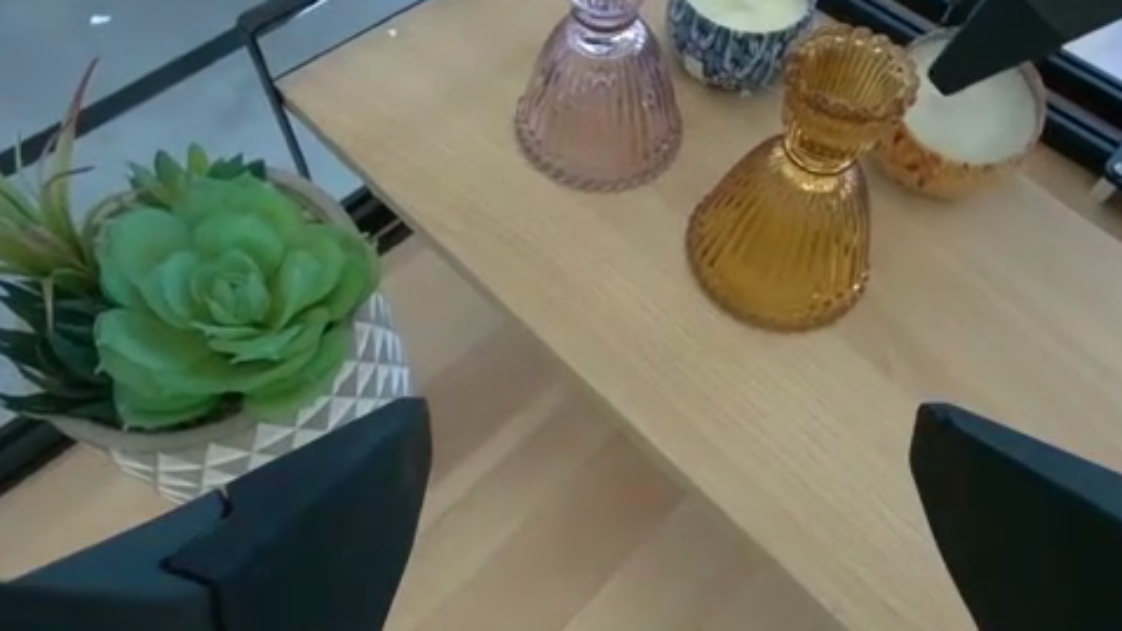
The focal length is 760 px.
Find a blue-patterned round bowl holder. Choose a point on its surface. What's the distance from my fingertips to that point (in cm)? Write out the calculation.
Where the fingertips would meet: at (668, 433), depth ≈ 11.0 cm
Blue-patterned round bowl holder: at (745, 15), depth ≈ 31.7 cm
Ahead = object depth − fingertip depth = 31.7 − 11.0 = 20.7 cm
Right of the fingertips ≈ 5.1 cm
Down from the fingertips ≈ -13.9 cm
Distance = √(ahead² + right² + down²) = √(20.7² + 5.1² + (-13.9)²) = 25.5 cm
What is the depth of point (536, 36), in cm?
34.9
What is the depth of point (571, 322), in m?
0.272
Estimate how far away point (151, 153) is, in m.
1.625
